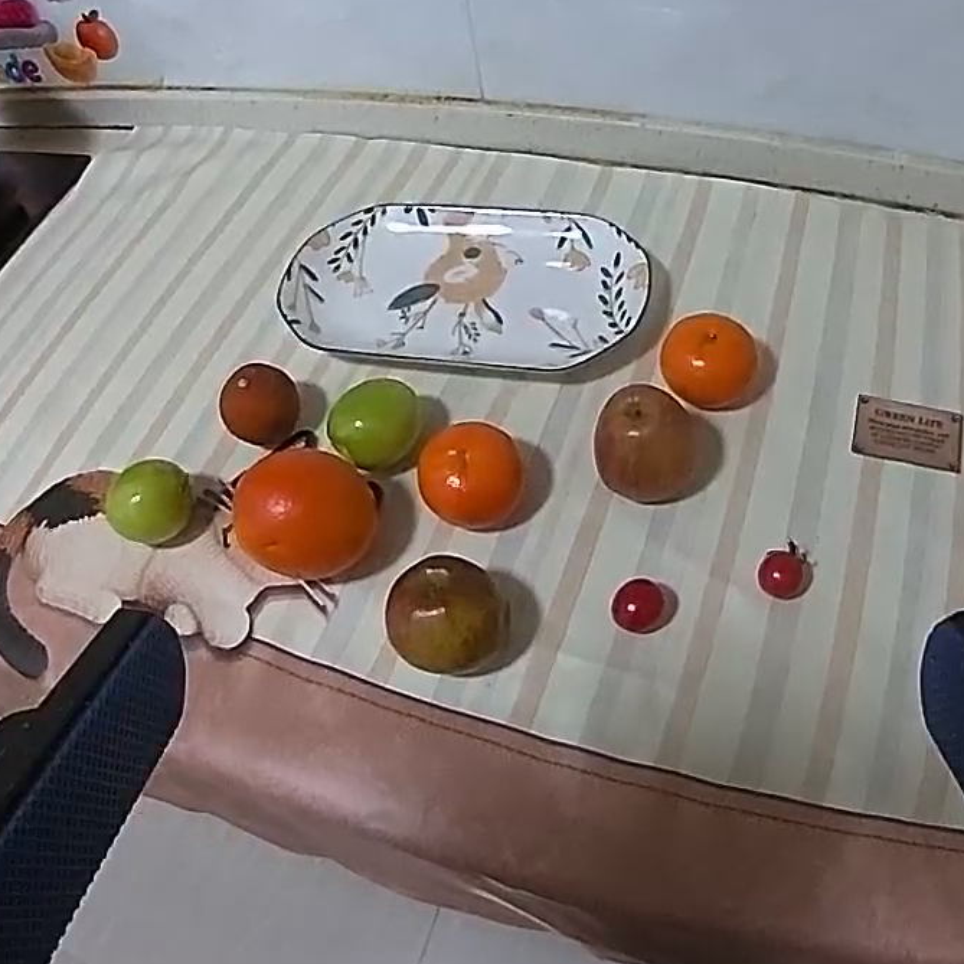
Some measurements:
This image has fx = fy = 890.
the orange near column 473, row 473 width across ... 6.4cm
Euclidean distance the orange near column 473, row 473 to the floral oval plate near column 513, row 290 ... 19.0cm
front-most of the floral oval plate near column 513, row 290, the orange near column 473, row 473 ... the orange
